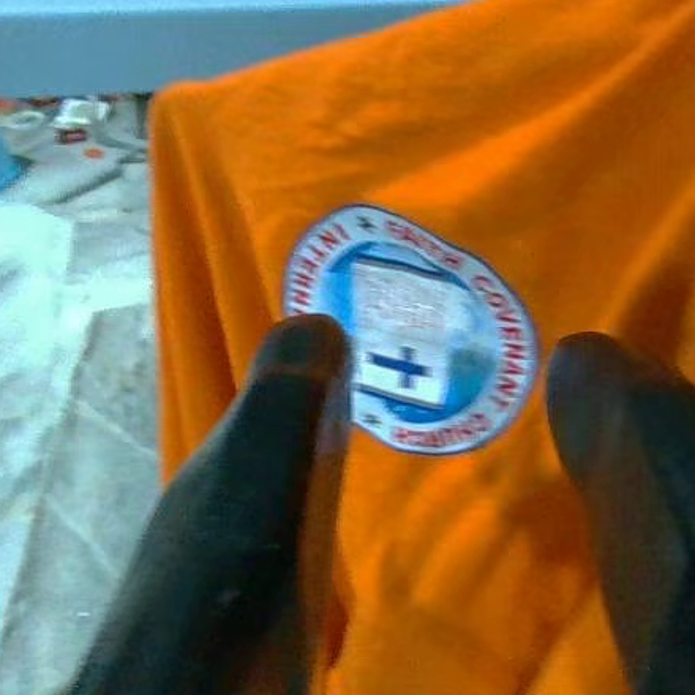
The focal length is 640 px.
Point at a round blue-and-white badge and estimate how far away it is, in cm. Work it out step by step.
Position in the image: (413, 334)
Edges: (343, 209), (486, 442)
Apparent size = √((486 − 343)² + (442 − 209)²) = 273 px
Physical size ≈ 8.2 cm
Distance = focal length × physical size / apparent size = 640 × 8.2 / 273 = 19.2 cm
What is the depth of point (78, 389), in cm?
106.9
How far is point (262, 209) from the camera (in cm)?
20.2
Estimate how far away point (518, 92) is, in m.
0.146
